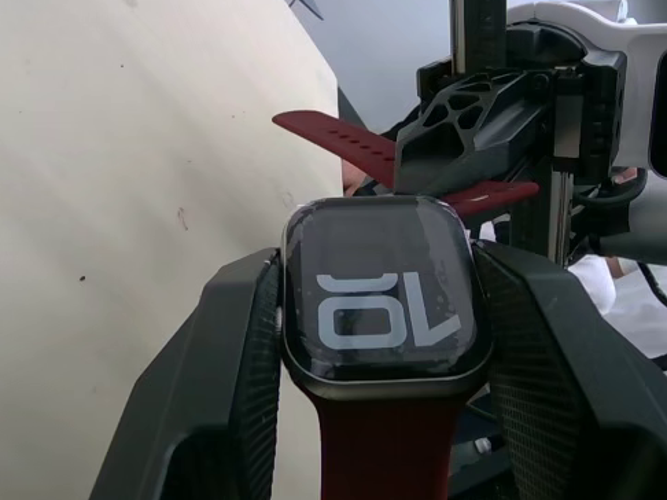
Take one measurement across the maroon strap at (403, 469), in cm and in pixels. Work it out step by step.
Physical size ~ 2.0 cm
Edges: (321, 469), (448, 469)
Size in the image = 448 - 321 = 127 px
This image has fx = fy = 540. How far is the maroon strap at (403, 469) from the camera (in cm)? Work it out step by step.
Depth = focal length * physical size / size in the image = 540 * 2.0 / 127 = 8.5 cm
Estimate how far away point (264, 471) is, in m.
0.072
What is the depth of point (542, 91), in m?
0.149
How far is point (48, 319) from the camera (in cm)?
13.1
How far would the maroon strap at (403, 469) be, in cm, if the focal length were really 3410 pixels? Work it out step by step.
Depth = focal length * physical size / size in the image = 3410 * 2.0 / 127 = 53.7 cm
